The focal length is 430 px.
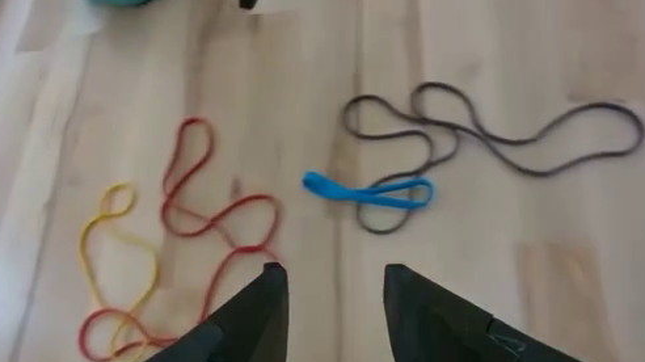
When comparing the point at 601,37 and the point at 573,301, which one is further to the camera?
the point at 601,37

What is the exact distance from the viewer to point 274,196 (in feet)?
0.92

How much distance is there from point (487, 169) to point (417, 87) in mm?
75

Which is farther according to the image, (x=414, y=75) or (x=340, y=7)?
(x=340, y=7)

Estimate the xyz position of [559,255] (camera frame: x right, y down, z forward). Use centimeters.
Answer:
(13.4, 4.2, 24.5)

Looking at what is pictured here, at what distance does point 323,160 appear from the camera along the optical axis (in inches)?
11.32

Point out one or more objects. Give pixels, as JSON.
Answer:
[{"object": "red rubber band", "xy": [206, 222]}]

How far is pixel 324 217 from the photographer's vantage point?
271 millimetres

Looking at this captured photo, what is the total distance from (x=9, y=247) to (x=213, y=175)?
0.16 meters

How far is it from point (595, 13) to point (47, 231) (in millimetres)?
414

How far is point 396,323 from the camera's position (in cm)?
9.4

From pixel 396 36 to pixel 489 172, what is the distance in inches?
4.89

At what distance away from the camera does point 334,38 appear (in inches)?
12.95

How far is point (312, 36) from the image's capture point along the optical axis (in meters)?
0.33

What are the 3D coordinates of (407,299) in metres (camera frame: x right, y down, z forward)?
(0.017, 0.024, 0.087)

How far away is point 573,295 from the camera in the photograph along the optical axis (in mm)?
235

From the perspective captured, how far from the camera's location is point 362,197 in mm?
268

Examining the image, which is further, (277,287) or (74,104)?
(74,104)
